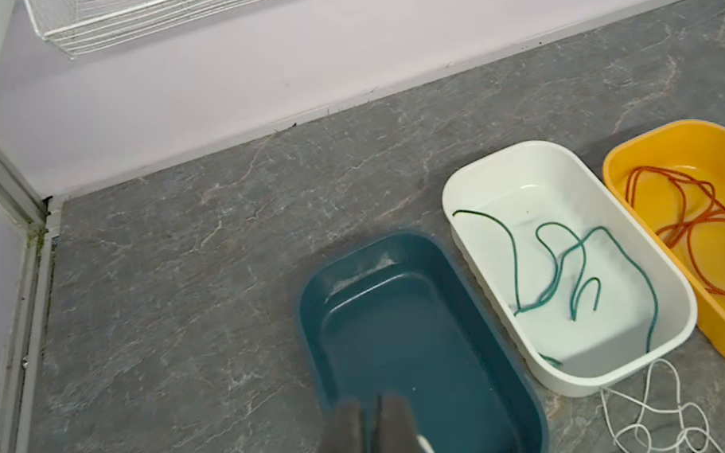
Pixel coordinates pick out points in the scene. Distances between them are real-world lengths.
| the spot at pixel (6, 130) to the spot at pixel (456, 19) straight line | 63.5 centimeters. |
| the spot at pixel (321, 275) distance from viewpoint | 57.1 centimeters. |
| Euclidean distance the spot at pixel (275, 403) to the spot at pixel (60, 408) | 23.1 centimeters. |
| the spot at pixel (391, 345) range from camera | 57.9 centimeters. |
